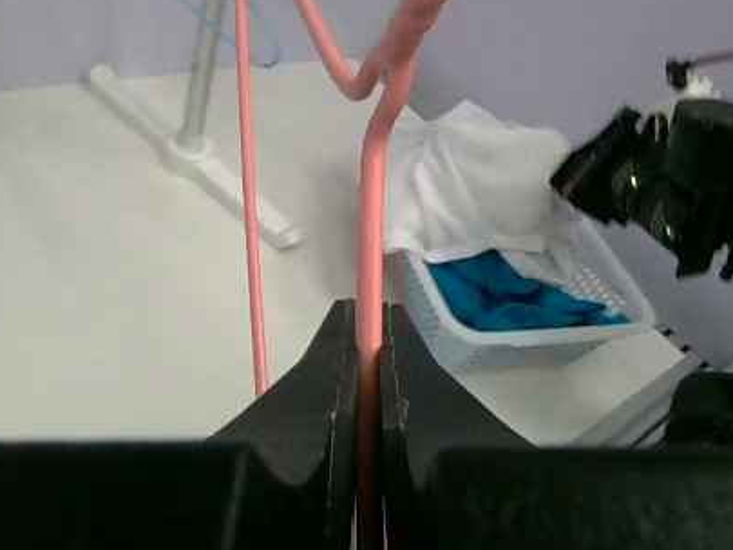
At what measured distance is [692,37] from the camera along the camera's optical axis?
845 mm

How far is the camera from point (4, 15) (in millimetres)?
774

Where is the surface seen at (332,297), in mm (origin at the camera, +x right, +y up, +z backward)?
(-37, -24, -766)

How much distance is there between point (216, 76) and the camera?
1005 mm

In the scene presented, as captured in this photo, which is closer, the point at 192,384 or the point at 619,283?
the point at 192,384

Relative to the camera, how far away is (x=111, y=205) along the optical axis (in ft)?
2.496

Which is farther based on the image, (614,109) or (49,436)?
(614,109)

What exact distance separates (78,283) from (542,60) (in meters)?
0.708

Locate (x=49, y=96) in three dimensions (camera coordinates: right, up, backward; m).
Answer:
(-0.389, 0.219, -0.857)

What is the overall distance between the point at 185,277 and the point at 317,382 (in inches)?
25.43

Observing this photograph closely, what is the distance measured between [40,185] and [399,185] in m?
0.382

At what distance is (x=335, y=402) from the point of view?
0.094 meters

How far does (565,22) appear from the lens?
3.172 ft

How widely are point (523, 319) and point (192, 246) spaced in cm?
35.3

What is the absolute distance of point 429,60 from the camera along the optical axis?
1171 millimetres

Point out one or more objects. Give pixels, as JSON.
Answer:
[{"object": "thin pink wire hanger", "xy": [375, 203]}]

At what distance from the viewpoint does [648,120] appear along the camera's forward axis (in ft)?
1.928
